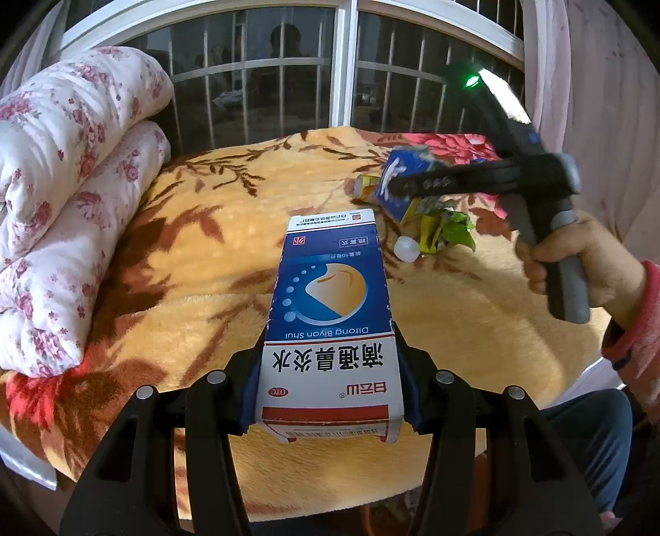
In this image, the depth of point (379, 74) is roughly 60.6 cm.
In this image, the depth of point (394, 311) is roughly 21.4 cm.
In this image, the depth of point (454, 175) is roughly 14.6 cm.
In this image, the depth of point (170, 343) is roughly 17.3 cm.
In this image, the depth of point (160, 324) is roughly 18.2 cm.
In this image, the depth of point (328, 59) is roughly 54.7 cm.
